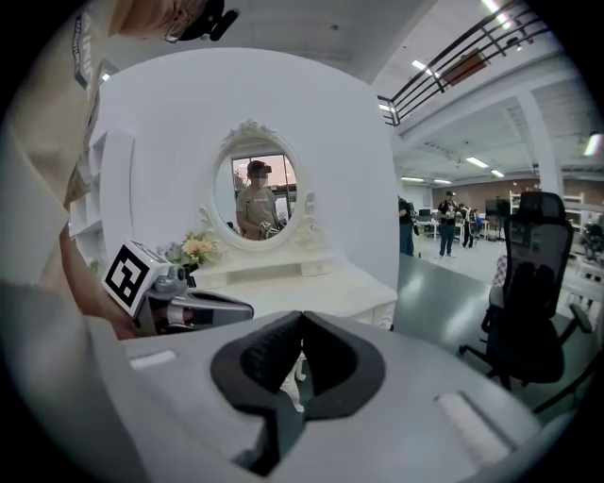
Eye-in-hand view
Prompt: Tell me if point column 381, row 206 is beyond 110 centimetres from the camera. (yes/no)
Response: no

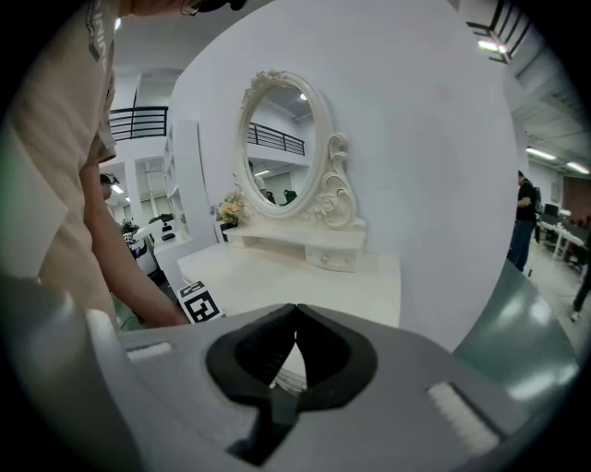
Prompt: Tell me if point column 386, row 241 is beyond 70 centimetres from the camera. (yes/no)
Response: no

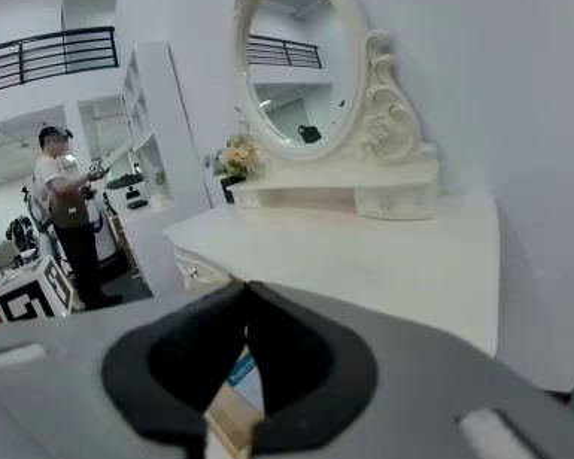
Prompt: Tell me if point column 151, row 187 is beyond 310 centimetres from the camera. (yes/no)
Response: no

